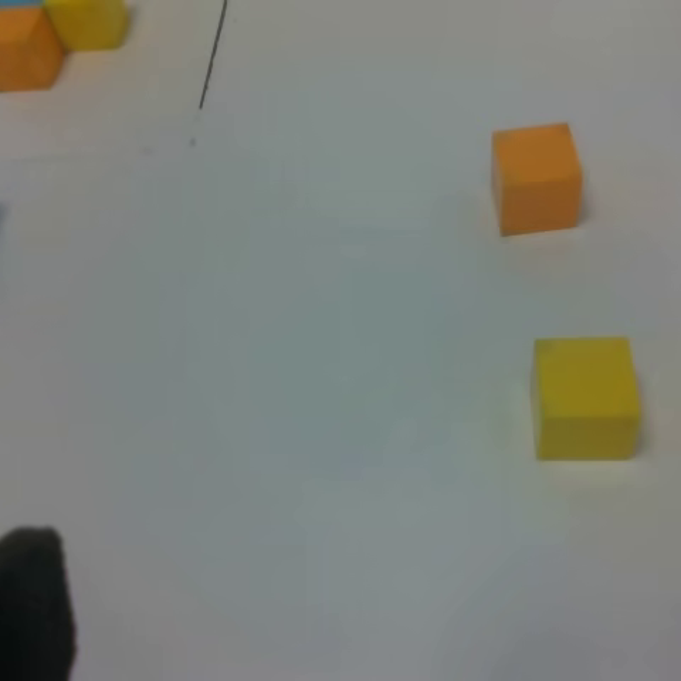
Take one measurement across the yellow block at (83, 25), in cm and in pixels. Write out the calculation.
Actual size: about 4.7 cm
Endpoints: (54, 25), (128, 25)
Size in pixels = 128 - 54 = 74 px
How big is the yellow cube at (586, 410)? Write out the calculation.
Actual size: about 5.0 cm
Endpoints: (584, 337), (588, 458)
Size in pixels = sqrt((588 - 584)^2 + (458 - 337)^2) = 121 px
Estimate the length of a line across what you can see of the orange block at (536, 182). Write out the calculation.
Actual size: about 5.1 cm
Endpoints: (530, 129), (543, 230)
Size in pixels = sqrt((543 - 530)^2 + (230 - 129)^2) = 102 px
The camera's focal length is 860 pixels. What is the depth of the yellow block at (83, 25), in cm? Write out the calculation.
Distance = focal length * actual size / size in pixels = 860 * 4.7 / 74 = 54.6 cm
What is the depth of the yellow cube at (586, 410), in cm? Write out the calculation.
Distance = focal length * actual size / size in pixels = 860 * 5.0 / 121 = 35.5 cm
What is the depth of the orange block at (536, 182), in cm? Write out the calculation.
Distance = focal length * actual size / size in pixels = 860 * 5.1 / 102 = 43.0 cm
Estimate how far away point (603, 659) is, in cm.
31.5
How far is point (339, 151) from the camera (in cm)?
49.7
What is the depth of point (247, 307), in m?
0.429
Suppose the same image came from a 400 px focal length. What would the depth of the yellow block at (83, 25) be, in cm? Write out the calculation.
Distance = focal length * actual size / size in pixels = 400 * 4.7 / 74 = 25.4 cm
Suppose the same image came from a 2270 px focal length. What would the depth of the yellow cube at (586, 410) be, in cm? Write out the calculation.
Distance = focal length * actual size / size in pixels = 2270 * 5.0 / 121 = 93.8 cm
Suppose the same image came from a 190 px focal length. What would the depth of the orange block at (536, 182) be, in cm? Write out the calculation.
Distance = focal length * actual size / size in pixels = 190 * 5.1 / 102 = 9.5 cm
